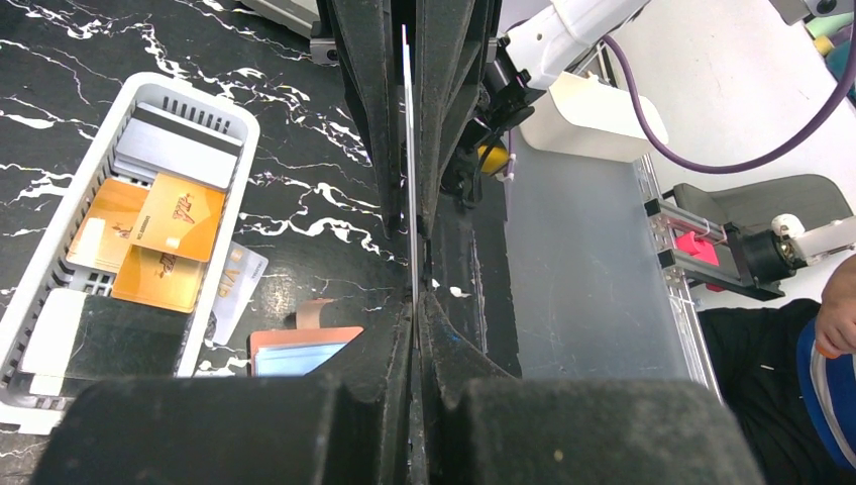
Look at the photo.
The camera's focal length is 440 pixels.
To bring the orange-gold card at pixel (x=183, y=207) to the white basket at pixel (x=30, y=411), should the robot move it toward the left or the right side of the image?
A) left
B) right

A

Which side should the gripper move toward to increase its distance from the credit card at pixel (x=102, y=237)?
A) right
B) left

A

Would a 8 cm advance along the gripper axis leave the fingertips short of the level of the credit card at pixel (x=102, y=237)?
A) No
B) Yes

B

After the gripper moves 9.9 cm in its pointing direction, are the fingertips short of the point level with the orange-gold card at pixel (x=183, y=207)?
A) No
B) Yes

B

